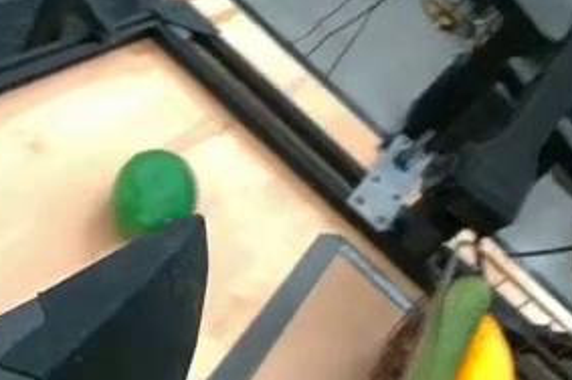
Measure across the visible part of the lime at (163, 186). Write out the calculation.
Physical span ≈ 6.5 cm
Edge pixels: (111, 204), (193, 177)
Span in pixels = sqrt((193 - 111)^2 + (204 - 177)^2) = 86 px
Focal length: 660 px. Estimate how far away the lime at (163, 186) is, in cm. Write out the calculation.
Depth = focal length * physical span / span in pixels = 660 * 6.5 / 86 = 49.9 cm
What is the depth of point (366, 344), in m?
0.597
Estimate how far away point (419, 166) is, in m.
0.810
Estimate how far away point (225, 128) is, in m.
0.687
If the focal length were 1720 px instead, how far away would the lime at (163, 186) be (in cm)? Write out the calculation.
Depth = focal length * physical span / span in pixels = 1720 * 6.5 / 86 = 130.0 cm
